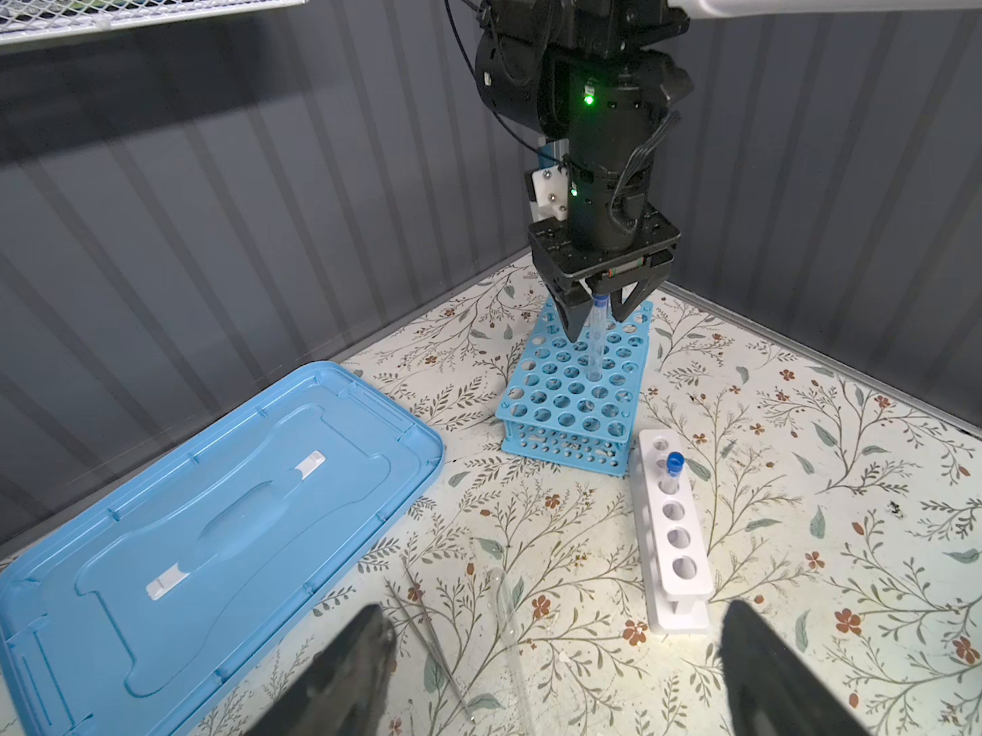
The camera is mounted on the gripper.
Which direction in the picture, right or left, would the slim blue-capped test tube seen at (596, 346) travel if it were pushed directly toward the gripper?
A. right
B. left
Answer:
B
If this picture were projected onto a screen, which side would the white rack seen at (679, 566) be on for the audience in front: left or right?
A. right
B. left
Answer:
A
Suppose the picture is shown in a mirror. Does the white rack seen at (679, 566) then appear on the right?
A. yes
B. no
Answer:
B
